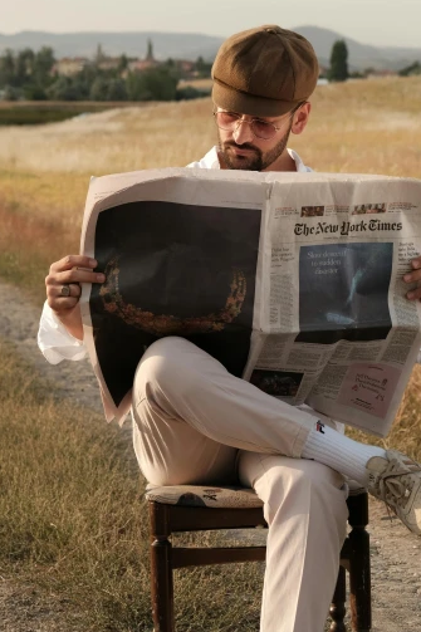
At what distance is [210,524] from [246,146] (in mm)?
1126

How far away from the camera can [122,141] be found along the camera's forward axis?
3316 centimetres

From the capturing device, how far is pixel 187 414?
9.08 ft

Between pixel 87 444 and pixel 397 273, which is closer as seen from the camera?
pixel 397 273

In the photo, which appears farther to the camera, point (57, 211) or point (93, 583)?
point (57, 211)

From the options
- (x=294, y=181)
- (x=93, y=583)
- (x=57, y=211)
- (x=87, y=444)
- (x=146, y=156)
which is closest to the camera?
(x=294, y=181)

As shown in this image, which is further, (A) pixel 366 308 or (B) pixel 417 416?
(B) pixel 417 416

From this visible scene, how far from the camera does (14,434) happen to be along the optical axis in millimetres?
5273

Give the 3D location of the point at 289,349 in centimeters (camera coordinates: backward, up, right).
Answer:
(-287, -9, 20)

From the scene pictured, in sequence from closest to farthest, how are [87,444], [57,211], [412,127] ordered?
[87,444], [57,211], [412,127]

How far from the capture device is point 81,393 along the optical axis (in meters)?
6.84

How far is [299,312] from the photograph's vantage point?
281 centimetres

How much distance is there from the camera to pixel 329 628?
3.16 metres

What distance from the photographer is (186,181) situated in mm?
2763

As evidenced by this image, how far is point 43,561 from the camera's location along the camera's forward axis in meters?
3.94

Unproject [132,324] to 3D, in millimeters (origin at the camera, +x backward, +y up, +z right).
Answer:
(-2849, -22, -194)

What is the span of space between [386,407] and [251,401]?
46 cm

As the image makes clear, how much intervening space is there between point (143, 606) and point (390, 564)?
1.11 meters

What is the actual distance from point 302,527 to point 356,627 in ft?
1.60

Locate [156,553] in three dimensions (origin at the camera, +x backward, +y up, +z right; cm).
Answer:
(-290, -60, -14)

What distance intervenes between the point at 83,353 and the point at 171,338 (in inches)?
14.8

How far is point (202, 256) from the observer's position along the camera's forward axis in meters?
2.80

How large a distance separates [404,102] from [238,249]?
45.5m
